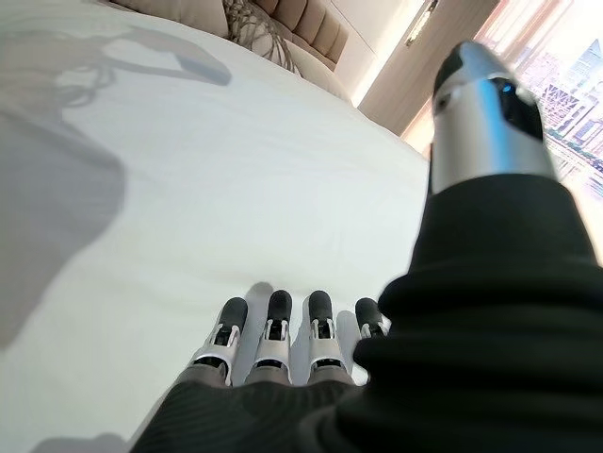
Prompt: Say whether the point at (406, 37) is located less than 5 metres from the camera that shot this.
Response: yes

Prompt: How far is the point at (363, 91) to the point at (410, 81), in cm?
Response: 39.5 centimetres

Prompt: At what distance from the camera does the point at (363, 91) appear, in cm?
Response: 260.0 centimetres

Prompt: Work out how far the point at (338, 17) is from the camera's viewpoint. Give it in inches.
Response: 72.4 inches

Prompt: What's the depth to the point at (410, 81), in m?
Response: 2.519 metres

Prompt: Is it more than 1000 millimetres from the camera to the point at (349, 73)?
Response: yes

